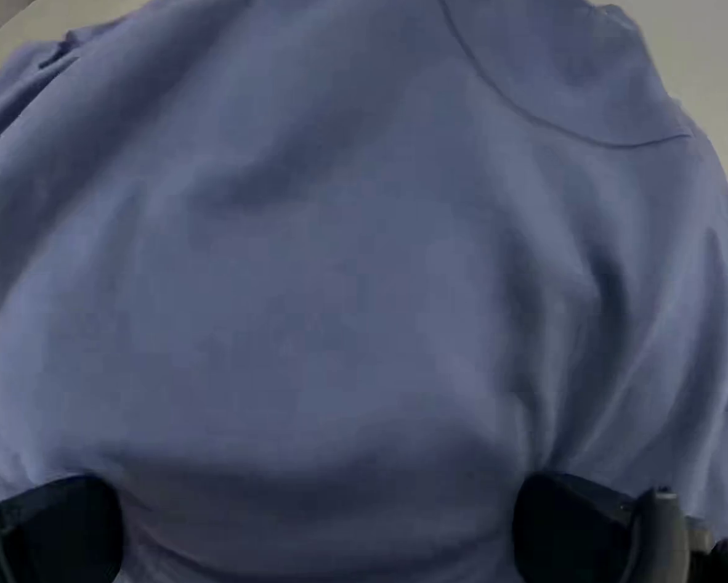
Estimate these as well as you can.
**Between the spot at pixel (391, 208) and the spot at pixel (92, 147), what's the distance, in centimetres? No need to be exact. Spell it out.**
ten centimetres

**Where along the depth axis is the spot at pixel (382, 235), counting from the camera, in centimetres? No need to be exact. Spell it out.**
nine centimetres

**I'd like the distance from the camera to the spot at pixel (303, 164). (in centimetres) No need to be exact. Spell it out.**
nine centimetres

**Using depth, how far is the spot at pixel (268, 448) from the spot at pixel (217, 336), in centimetres? No need to be exact. Spell it out.**
three centimetres

**Where along the depth axis is the spot at pixel (217, 336), counting from the camera, in centimetres? No need to be exact. Spell it out.**
eight centimetres

**how far apart the spot at pixel (303, 164) and the spot at pixel (382, 235)
(in centimetres) No need to be exact. Spell it out.**
three centimetres

**Give the depth of the spot at pixel (391, 208) relative to the camera. (in centimetres) No need to be exact. Spell it out.**
nine centimetres

